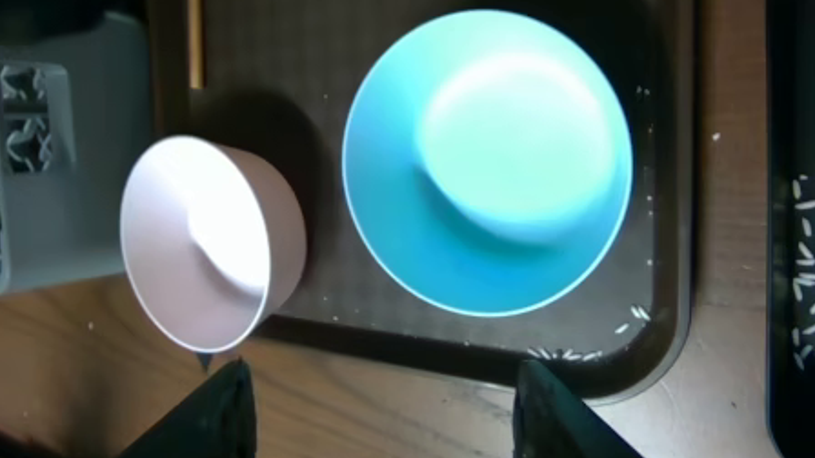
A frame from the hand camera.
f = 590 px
[request] Where does the light blue bowl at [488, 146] sit, left or right, with respect to the gripper?
[reply] Right
[request] how far ahead along the gripper direction is the light blue bowl
[reply] 182 millimeters
